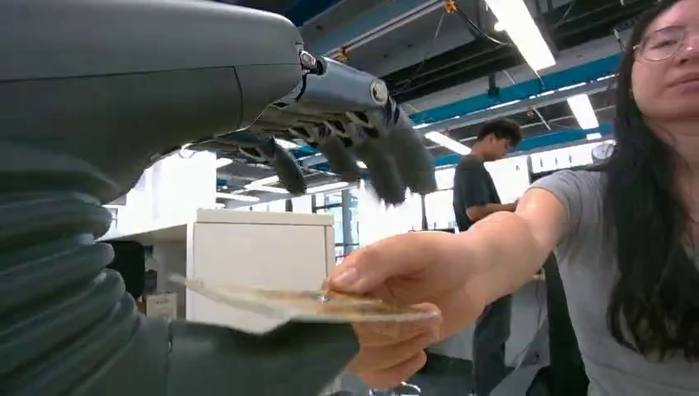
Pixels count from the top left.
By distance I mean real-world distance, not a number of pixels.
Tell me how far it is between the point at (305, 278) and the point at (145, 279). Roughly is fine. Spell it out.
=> sixteen inches
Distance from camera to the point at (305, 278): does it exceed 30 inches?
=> no
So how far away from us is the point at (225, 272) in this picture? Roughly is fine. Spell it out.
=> fifteen inches
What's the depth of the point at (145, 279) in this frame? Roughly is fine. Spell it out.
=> twenty-seven inches
